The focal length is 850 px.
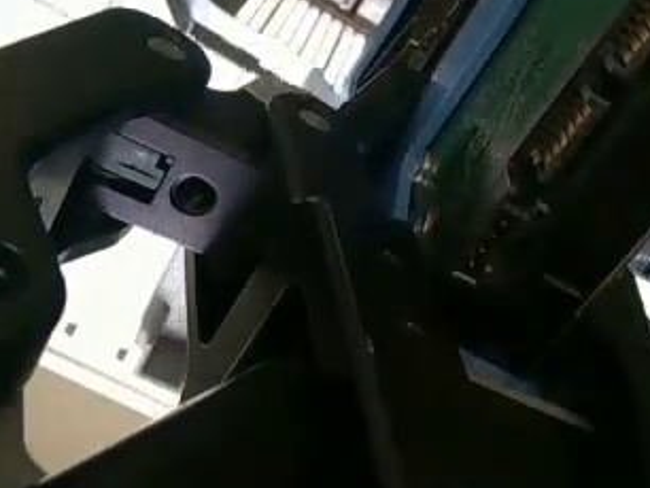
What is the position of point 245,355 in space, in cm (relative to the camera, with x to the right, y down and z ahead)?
(-0.9, 1.3, 9.9)

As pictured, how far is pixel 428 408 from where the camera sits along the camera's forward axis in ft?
0.25

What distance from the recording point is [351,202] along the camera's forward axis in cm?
10.2

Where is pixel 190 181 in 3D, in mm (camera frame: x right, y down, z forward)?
(-18, -8, 114)

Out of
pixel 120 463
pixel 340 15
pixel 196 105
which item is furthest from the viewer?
pixel 340 15

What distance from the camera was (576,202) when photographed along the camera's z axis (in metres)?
0.10

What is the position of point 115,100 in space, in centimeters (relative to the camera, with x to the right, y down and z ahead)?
(-2.4, -1.7, 10.0)

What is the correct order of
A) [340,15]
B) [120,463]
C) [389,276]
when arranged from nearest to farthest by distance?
[120,463]
[389,276]
[340,15]

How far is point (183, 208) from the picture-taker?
0.12m

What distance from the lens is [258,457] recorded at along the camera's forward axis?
0.07 metres

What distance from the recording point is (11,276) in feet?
0.25

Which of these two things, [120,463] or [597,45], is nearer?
[120,463]

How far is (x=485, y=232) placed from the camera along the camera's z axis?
10.8 centimetres

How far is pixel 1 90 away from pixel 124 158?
0.02 metres

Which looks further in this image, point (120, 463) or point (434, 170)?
point (434, 170)

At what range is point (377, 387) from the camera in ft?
0.25

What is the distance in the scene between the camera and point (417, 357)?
0.08 m

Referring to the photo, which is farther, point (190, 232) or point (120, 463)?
point (190, 232)

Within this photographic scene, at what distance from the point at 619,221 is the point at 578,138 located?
0.01m

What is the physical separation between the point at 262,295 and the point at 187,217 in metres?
0.02

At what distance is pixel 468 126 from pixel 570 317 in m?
0.03

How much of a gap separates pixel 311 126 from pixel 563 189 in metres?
0.04

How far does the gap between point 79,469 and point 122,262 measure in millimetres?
529
